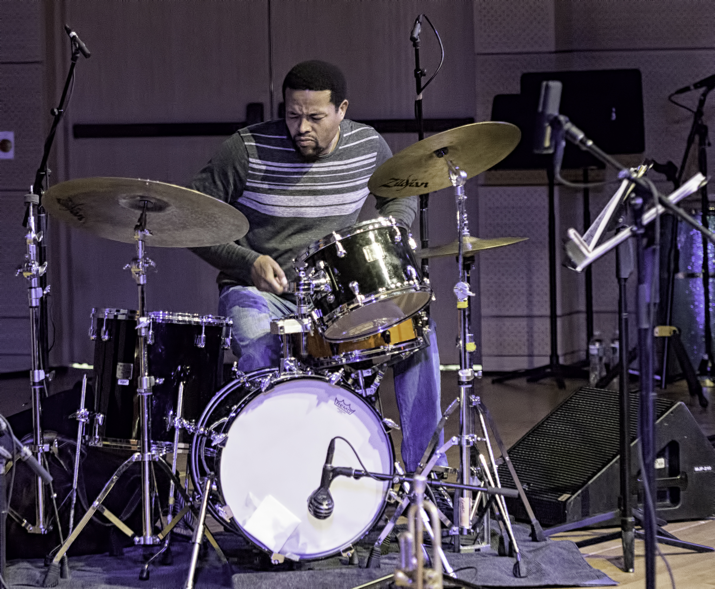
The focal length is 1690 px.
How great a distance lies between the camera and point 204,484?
5.02m

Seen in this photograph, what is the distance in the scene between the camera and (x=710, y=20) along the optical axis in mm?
12437

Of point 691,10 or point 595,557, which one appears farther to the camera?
point 691,10

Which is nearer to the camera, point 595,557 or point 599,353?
point 595,557

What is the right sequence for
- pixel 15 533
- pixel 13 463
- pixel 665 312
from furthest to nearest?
1. pixel 665 312
2. pixel 15 533
3. pixel 13 463

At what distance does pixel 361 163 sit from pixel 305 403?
181cm

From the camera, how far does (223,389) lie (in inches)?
203

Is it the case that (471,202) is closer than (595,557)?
No

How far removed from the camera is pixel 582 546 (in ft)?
18.2

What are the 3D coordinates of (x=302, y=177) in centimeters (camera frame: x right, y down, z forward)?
(-21, -44, 638)

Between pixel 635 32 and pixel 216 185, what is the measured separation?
6.99 meters

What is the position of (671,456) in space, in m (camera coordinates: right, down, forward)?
(1.12, 0.58, 6.03)

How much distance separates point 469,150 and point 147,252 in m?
8.14

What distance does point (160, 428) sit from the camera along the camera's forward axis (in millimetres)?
5363

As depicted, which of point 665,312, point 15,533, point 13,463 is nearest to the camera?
point 13,463

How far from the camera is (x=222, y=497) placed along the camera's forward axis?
487cm

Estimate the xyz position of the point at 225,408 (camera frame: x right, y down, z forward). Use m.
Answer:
(-0.40, 0.34, 5.05)

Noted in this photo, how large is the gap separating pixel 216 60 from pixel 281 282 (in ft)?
25.6

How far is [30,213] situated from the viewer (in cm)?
554

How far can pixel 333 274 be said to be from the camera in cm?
503

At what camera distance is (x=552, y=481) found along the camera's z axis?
237 inches

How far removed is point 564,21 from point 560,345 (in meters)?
2.42

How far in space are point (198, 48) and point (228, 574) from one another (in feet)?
27.2
